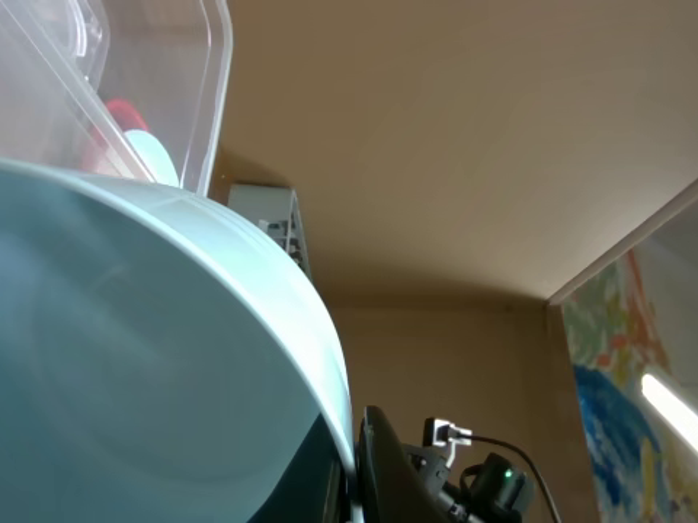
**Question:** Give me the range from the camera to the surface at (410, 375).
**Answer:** Roughly 1.206 m.

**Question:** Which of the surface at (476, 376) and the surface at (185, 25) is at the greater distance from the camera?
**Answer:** The surface at (476, 376) is farther.

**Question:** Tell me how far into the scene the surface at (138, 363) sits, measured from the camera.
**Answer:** Depth: 0.128 m.

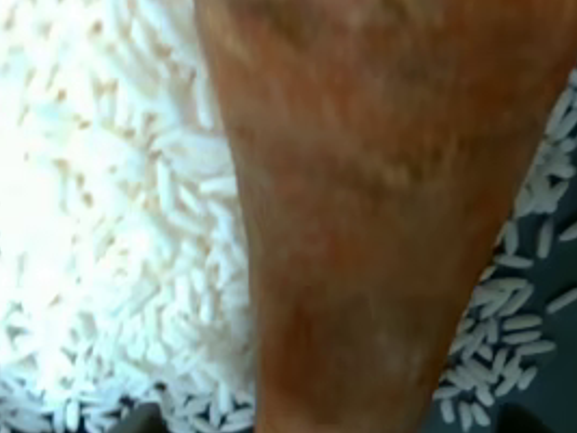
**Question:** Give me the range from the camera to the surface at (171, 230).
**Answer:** Roughly 0.102 m.

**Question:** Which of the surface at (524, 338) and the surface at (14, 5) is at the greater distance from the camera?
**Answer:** The surface at (524, 338) is farther.

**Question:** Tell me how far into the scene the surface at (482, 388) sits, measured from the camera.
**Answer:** Depth: 0.118 m.

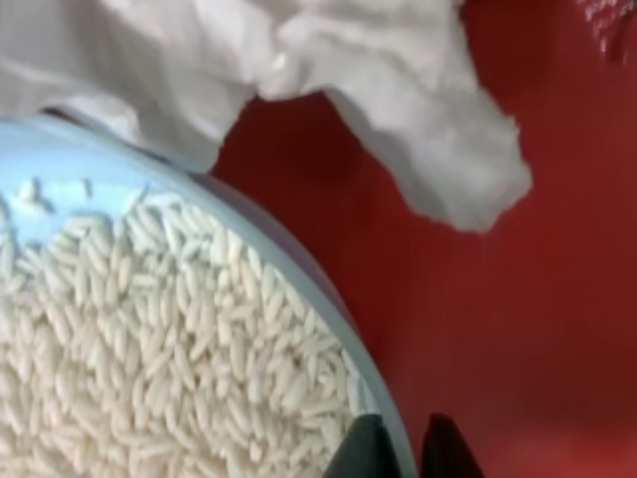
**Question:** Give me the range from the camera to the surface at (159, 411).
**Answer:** Roughly 0.113 m.

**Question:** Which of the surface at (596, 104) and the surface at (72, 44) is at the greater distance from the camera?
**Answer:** The surface at (596, 104) is farther.

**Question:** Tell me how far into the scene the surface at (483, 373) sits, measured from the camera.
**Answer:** Depth: 0.125 m.

